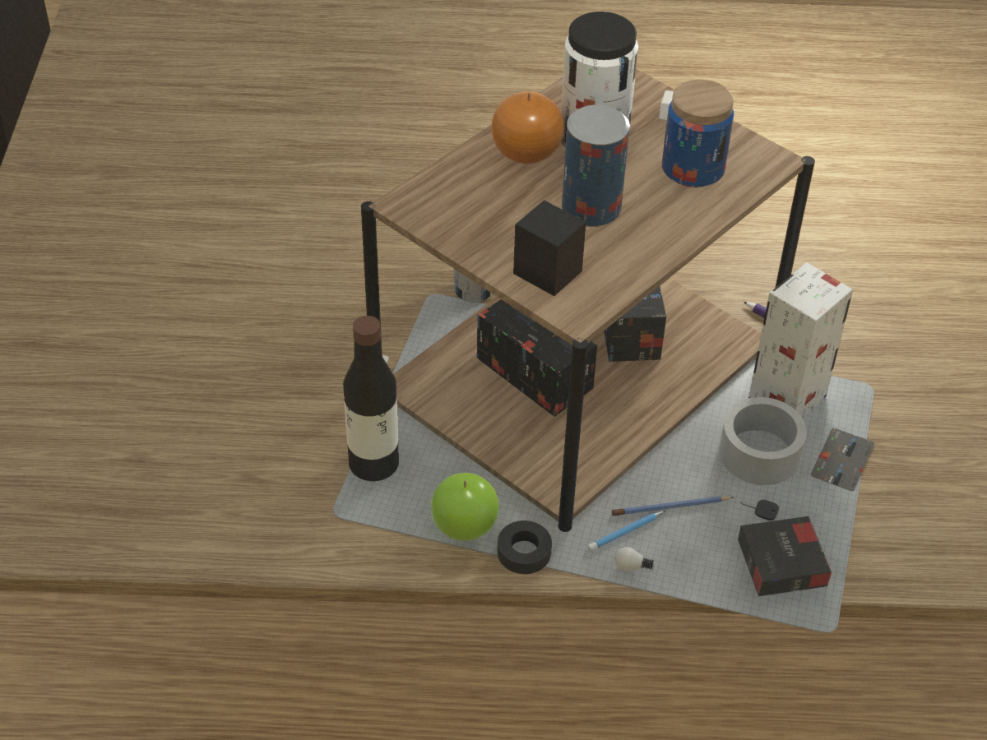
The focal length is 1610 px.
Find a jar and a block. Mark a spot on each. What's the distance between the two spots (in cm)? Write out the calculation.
Jar: at (599, 64), depth ≈ 173.8 cm
Block: at (549, 247), depth ≈ 164.0 cm
Offset in the image plane ≈ 21.4 cm
Depth offset = 173.8 - 164.0 = 9.8 cm
Distance = √(offset in the image plane² + depth offset²) = √(21.4² + 9.8²) = 23.5 cm
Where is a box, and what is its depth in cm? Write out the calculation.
Position in the image: (800, 339)
Edge pixels: (783, 401), (817, 268)
Size in the image = √((817 - 783)² + (401 - 268)²) = 137 px
Real size ≈ 17.0 cm
Distance from the camera = focal length · real size / size in the image = 1610 · 17.0 / 137 = 199.8 cm
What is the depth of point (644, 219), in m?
1.768
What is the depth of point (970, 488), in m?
1.909
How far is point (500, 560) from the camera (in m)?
1.817
